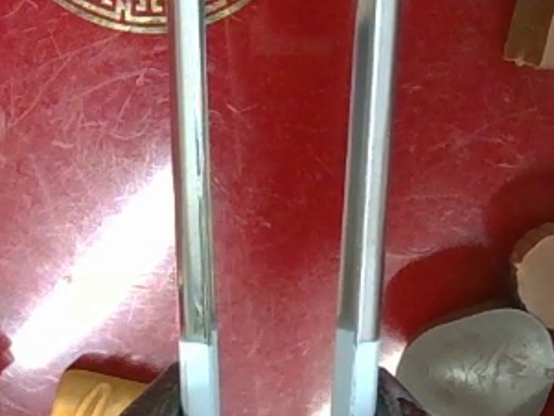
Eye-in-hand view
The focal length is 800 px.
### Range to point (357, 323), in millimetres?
109 millimetres.

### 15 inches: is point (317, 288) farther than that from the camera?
No.

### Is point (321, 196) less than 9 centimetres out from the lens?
No.

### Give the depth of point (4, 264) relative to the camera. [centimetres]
18.4 centimetres.

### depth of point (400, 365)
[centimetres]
17.0 centimetres.

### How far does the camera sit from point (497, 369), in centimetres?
16.8 centimetres.

